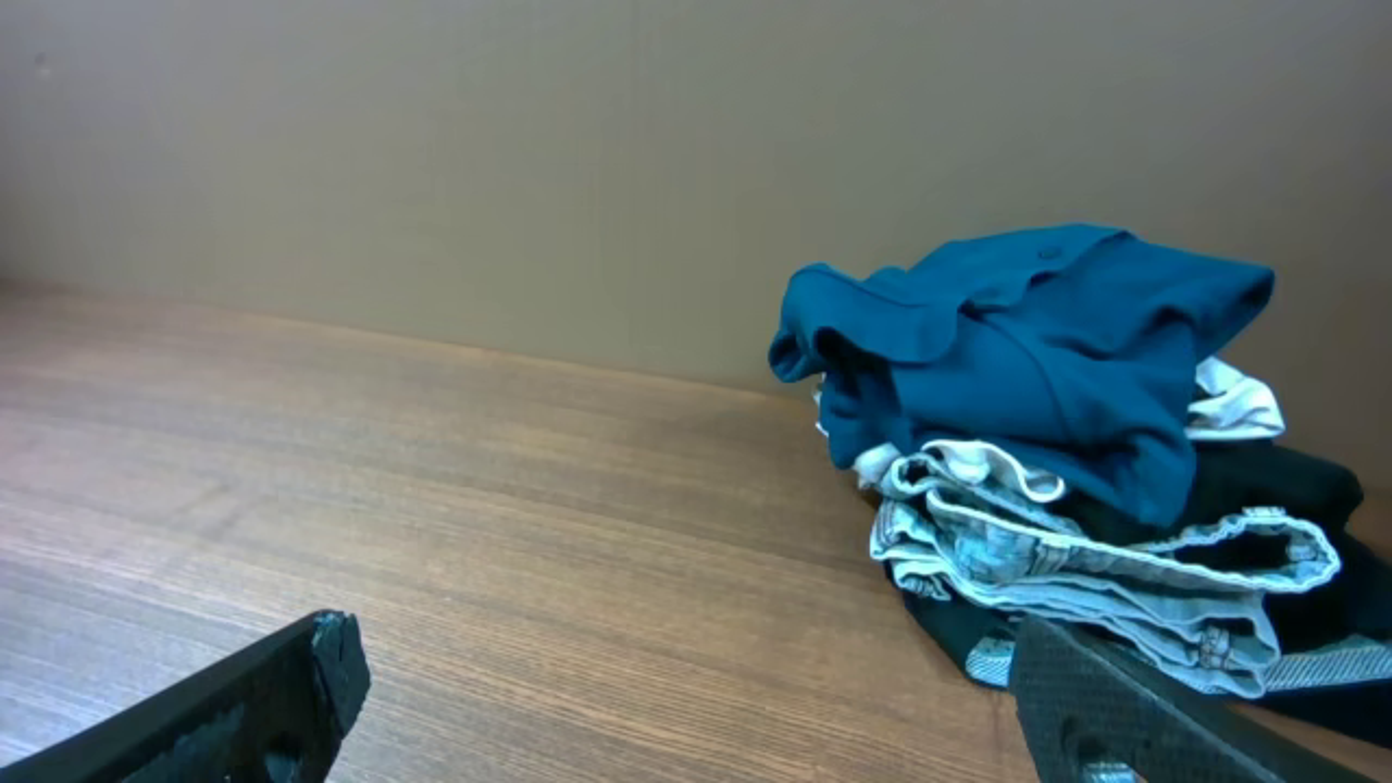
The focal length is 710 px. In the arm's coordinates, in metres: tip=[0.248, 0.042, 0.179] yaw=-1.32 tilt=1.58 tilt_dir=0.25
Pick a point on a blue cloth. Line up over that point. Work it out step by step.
Blue cloth: at (1027, 346)
Where the gripper would land: below the picture
Error right in the picture ≈ 0.172 m
Error up in the picture ≈ 0.265 m
Picture right, in the arm's axes = (cos(yaw), sin(yaw)) = (cos(-1.32), sin(-1.32)) = (0.248, -0.969)
Picture up, in the arm's axes = (-sin(yaw), cos(yaw)) = (0.969, 0.248)
Move = error right * picture right + error up * picture up = 0.172 * (0.248, -0.969) + 0.265 * (0.969, 0.248) = (0.299, -0.101) m
New position = tip + move = (0.248, 0.042) + (0.299, -0.101) = (0.547, -0.059) m
Distance to move = sqrt(0.299^2 + (-0.101)^2) = 0.316 m
Lined up before the move (within 0.02 m)? 0.316 >= 0.02, so no
